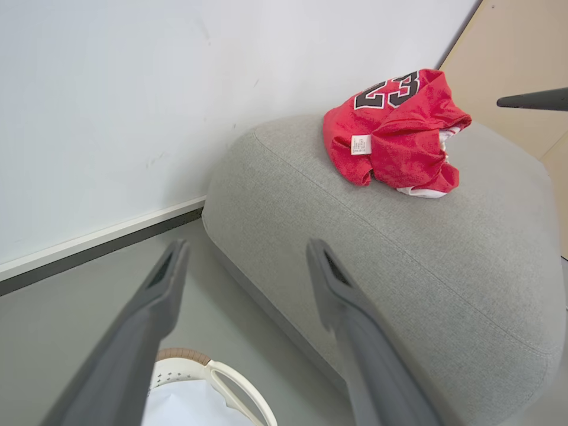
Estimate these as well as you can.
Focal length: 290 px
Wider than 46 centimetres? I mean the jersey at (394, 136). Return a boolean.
False
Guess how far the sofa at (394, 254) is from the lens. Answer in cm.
36.4 centimetres.
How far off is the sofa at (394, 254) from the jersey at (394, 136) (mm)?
161 millimetres.
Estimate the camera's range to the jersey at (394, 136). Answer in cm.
39.1 centimetres.
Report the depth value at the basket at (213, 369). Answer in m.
0.359 metres.
